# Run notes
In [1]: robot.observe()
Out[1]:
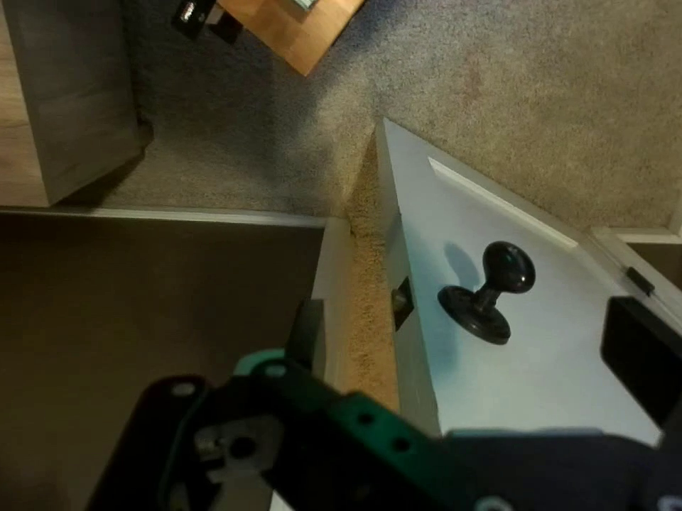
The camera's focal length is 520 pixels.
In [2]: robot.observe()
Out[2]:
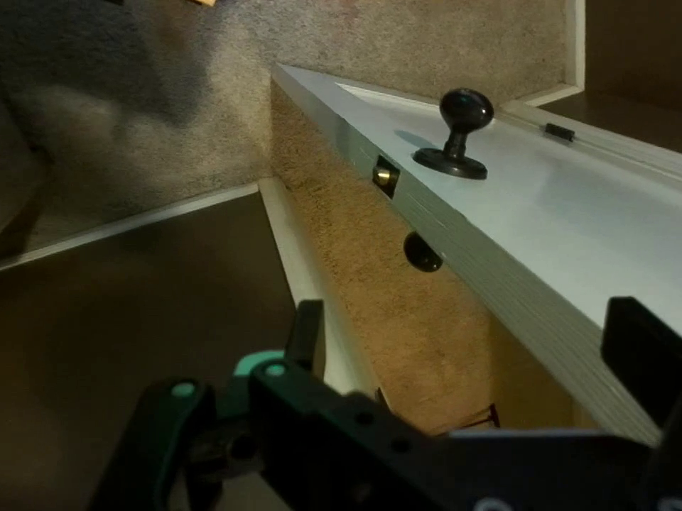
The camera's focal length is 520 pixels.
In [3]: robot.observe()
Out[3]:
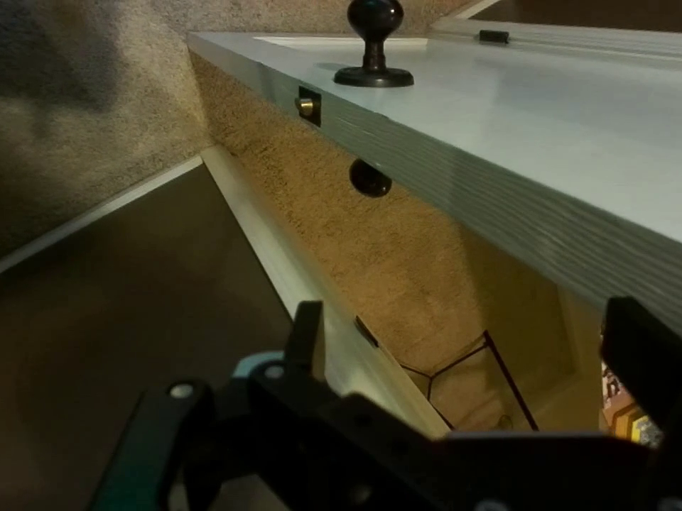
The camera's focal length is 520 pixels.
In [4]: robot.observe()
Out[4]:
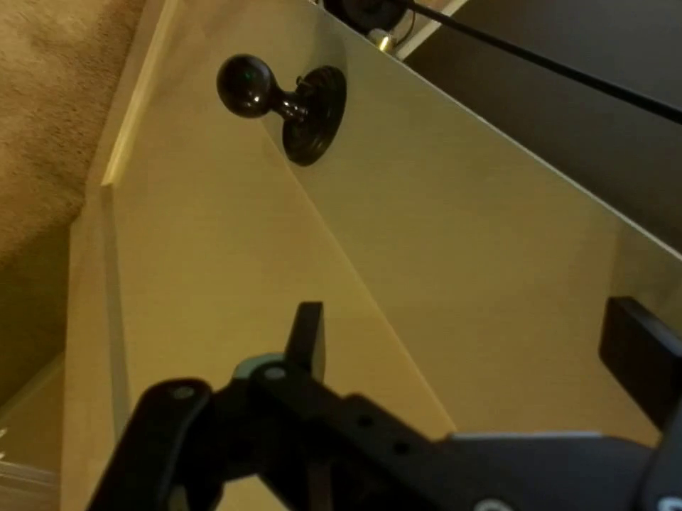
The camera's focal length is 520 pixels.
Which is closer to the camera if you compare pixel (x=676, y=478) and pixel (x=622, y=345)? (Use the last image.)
Pixel (x=676, y=478).
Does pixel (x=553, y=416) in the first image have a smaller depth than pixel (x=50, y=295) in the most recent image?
Yep.
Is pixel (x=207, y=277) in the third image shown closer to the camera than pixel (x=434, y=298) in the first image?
Nope.
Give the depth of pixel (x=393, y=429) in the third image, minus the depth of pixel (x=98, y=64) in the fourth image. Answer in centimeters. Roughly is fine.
-105 cm.
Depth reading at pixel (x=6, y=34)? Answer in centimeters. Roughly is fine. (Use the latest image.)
106 cm.
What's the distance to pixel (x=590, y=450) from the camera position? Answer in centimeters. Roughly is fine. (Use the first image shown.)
9 cm.
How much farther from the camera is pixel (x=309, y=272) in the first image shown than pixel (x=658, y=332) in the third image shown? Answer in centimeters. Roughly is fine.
96 cm.
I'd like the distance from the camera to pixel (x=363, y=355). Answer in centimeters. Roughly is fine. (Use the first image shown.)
159 cm.
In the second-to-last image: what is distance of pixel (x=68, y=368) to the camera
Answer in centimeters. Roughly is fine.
76 cm.
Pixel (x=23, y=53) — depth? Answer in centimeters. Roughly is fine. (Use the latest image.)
109 cm.
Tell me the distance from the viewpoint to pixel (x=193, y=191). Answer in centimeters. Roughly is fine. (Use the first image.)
137 cm.
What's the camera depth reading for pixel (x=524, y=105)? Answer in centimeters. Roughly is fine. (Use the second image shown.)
141 cm.
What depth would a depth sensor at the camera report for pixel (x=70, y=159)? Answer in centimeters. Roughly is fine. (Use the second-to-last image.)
124 cm.
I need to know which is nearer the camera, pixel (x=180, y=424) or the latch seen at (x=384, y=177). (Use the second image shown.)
Pixel (x=180, y=424).
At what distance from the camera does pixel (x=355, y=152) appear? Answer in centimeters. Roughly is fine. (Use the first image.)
132 cm.
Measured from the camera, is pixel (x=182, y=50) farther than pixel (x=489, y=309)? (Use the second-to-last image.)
Nope.
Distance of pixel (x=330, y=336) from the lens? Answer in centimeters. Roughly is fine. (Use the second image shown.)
72 cm.
